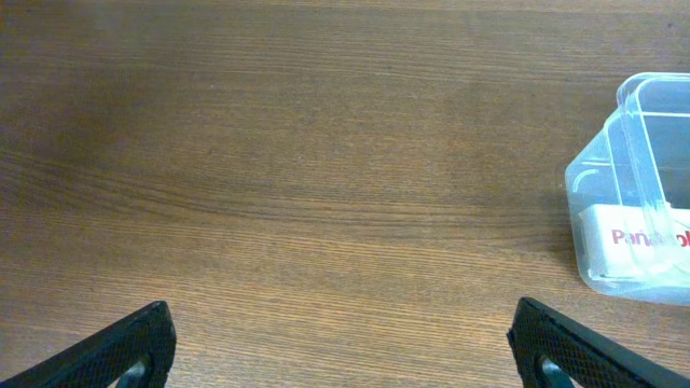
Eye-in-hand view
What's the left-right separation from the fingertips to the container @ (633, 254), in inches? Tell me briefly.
8.0 in right, more or less.
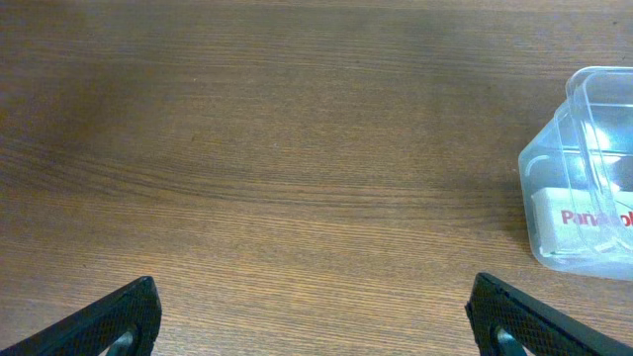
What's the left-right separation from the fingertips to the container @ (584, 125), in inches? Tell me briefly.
7.1 in right, more or less.
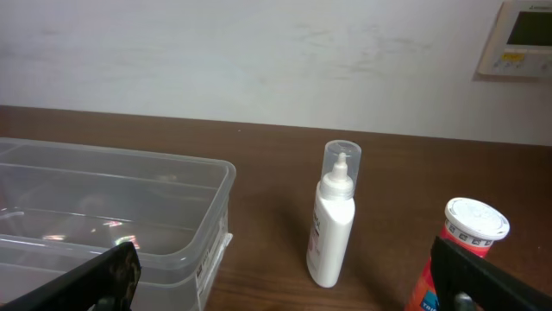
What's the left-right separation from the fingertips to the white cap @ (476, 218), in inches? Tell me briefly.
4.9 in right, more or less.
